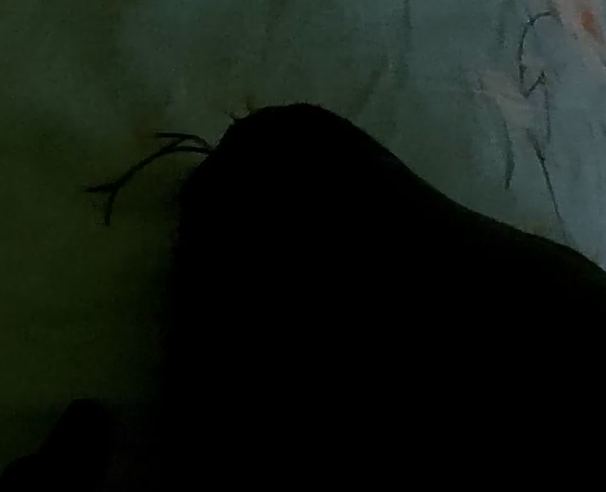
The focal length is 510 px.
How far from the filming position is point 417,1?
0.645 ft

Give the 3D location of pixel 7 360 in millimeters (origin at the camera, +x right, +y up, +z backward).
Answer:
(-71, -27, -105)

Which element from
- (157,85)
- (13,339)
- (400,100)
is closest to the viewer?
(13,339)

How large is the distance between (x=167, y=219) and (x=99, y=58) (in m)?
0.051

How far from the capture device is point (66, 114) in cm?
12.2

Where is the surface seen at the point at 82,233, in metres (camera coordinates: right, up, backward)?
(-0.056, 0.004, -0.120)

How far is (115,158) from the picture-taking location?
5.06 inches

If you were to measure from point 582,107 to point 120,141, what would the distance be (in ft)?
0.783

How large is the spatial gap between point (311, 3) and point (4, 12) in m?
0.105

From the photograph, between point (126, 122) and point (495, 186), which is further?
point (495, 186)

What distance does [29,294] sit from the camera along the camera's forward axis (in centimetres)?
11.1

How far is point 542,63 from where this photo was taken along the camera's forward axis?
0.768 ft

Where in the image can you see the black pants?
(401,375)

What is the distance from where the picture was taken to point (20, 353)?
0.352ft

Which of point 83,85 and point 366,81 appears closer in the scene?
point 83,85

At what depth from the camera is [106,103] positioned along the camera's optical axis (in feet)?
0.422

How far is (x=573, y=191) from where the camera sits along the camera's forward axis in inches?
8.53
